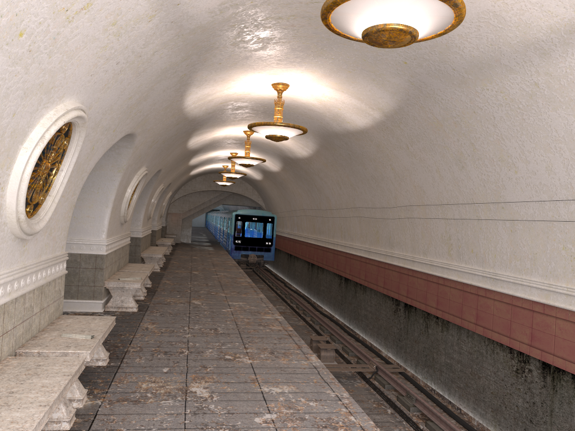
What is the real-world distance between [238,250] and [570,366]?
1901cm

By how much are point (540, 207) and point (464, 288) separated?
7.20ft

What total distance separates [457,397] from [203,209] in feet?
76.1

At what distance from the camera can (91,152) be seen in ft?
18.4

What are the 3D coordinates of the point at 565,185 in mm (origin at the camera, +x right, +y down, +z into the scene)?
(2999, -324, 5367)

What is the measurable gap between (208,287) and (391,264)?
4475 mm

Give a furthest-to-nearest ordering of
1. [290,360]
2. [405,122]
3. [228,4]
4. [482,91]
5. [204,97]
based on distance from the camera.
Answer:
[204,97] → [405,122] → [290,360] → [482,91] → [228,4]

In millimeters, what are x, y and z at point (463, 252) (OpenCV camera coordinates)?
(2722, 577, 7701)

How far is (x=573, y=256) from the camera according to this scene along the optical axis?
17.9ft

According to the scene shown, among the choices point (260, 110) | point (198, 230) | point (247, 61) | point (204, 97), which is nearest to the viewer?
point (247, 61)

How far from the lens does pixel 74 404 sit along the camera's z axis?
4376 millimetres

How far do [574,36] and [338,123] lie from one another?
18.8 feet

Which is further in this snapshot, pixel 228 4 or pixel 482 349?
pixel 482 349

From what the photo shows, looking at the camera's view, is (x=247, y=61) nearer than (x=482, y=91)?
No

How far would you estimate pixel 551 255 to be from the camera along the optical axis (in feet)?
19.1

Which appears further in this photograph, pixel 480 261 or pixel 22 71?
pixel 480 261

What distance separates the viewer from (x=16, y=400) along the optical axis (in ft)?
10.5

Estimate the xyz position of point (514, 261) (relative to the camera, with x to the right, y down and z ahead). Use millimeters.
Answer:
(2953, 597, 6491)

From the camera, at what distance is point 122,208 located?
958cm

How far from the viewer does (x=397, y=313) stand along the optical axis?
10260 millimetres

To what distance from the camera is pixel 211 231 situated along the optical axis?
48.1m

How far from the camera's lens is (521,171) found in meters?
5.97

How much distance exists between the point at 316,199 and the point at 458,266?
843 cm
